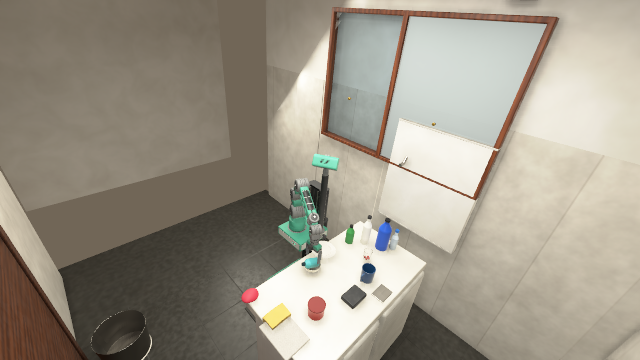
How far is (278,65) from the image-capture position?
10.914 ft

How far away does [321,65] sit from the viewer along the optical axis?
9.303 feet

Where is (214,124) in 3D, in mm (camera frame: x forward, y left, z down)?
(5017, 1955, -1029)

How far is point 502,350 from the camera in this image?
2.346m

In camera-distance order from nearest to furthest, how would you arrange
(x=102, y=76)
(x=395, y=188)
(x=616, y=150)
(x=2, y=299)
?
1. (x=2, y=299)
2. (x=616, y=150)
3. (x=395, y=188)
4. (x=102, y=76)

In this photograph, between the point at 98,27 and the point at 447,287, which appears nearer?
the point at 447,287

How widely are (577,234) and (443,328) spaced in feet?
5.040

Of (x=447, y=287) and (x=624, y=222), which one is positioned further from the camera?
(x=447, y=287)

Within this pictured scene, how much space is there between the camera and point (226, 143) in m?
5.354

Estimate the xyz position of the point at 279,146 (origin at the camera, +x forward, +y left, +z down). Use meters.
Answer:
(3.839, 0.574, -0.475)

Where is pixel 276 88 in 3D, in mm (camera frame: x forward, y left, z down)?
(3491, 561, -1180)

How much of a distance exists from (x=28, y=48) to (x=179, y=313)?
343.9 cm

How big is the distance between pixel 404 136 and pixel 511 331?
183.9cm

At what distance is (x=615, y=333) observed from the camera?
1.749 metres

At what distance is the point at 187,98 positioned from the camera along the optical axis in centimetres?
449.9

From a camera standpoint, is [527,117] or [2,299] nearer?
[2,299]

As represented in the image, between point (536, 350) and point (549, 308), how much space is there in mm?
437

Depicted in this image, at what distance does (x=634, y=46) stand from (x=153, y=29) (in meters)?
4.841

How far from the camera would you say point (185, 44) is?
4.158 metres

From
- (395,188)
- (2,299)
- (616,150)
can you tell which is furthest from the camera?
(395,188)

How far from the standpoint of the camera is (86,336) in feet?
7.722

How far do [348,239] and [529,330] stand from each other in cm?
157.5

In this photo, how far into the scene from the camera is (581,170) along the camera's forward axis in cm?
162.9
